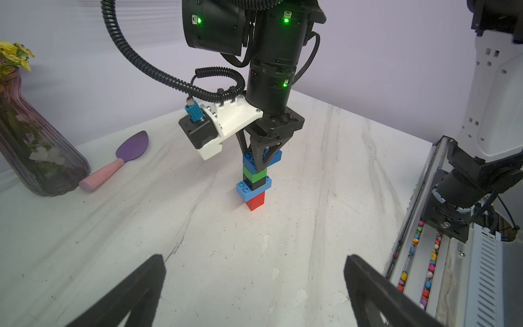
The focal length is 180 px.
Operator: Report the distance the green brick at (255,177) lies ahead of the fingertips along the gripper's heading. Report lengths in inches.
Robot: 8.2 in.
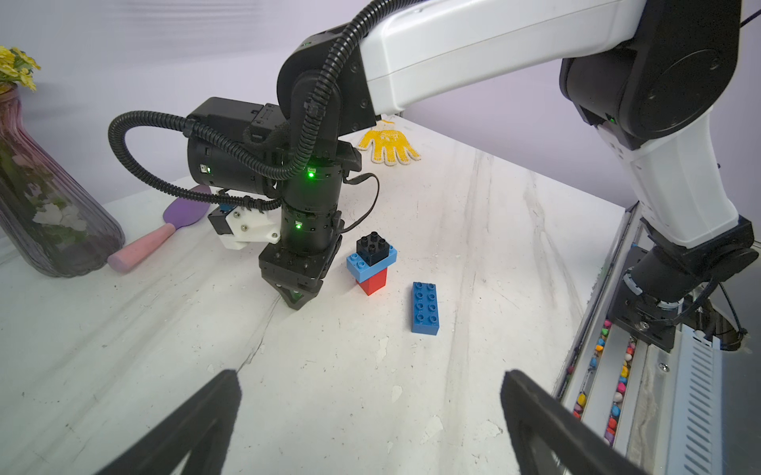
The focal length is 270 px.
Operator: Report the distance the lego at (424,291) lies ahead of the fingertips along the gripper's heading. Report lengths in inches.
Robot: 9.5 in.
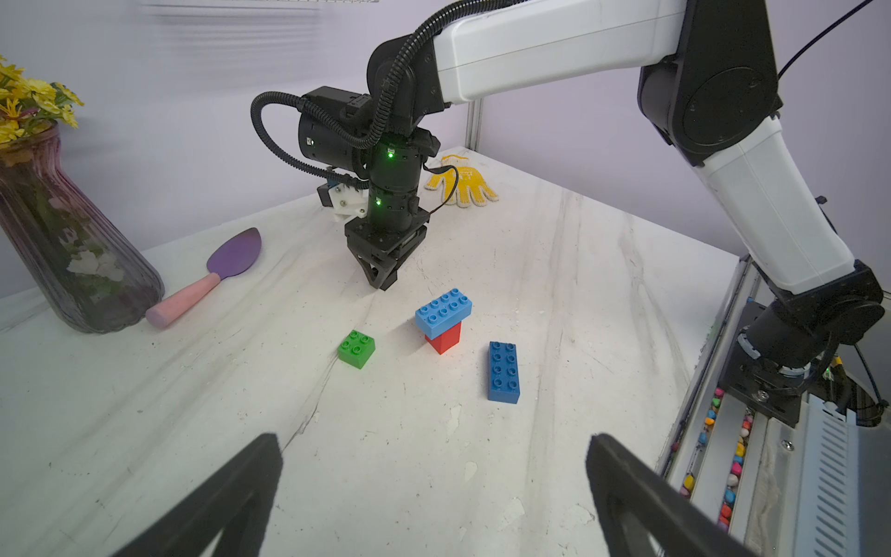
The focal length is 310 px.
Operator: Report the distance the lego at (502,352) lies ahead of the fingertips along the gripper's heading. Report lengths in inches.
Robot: 9.3 in.
